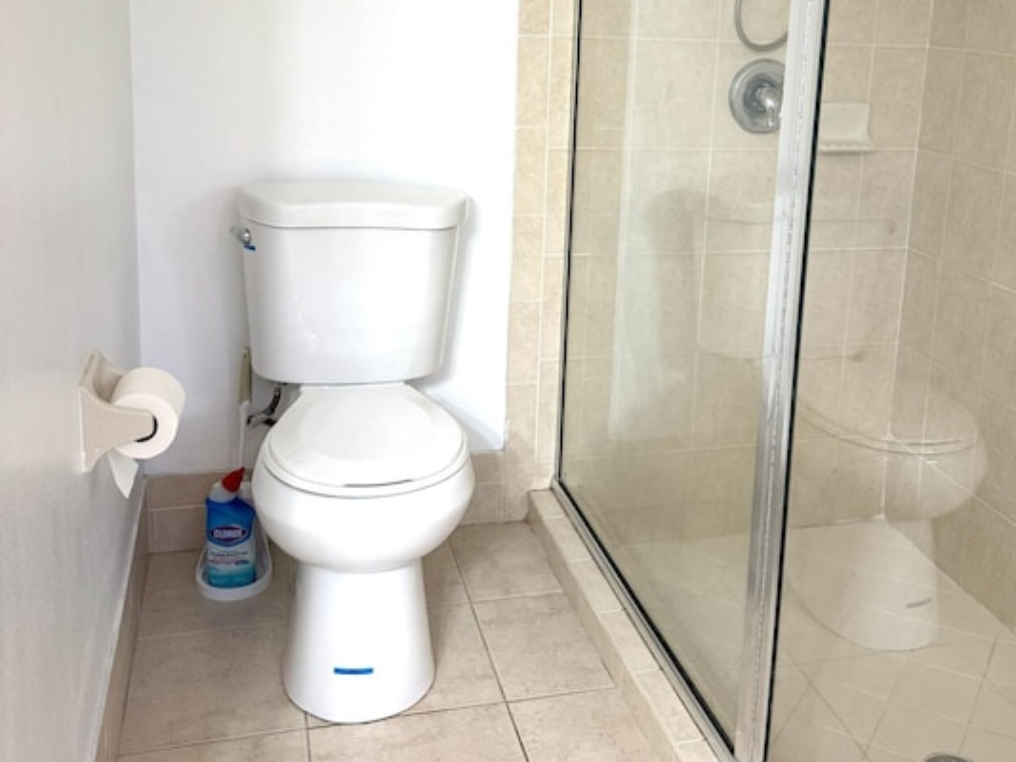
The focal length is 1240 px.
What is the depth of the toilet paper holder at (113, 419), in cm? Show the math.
Opposite edges: (92, 356), (91, 469)
True size ~ 14.1 cm
Size in the image = sqrt((92 - 91)**2 + (469 - 356)**2) = 113 px
Depth = focal length * true size / size in the image = 1240 * 14.1 / 113 = 154.7 cm
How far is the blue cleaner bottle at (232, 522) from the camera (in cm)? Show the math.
Opposite edges: (231, 471), (230, 591)
True size ~ 23.8 cm
Size in the image = sqrt((231 - 230)**2 + (591 - 471)**2) = 120 px
Depth = focal length * true size / size in the image = 1240 * 23.8 / 120 = 245.9 cm
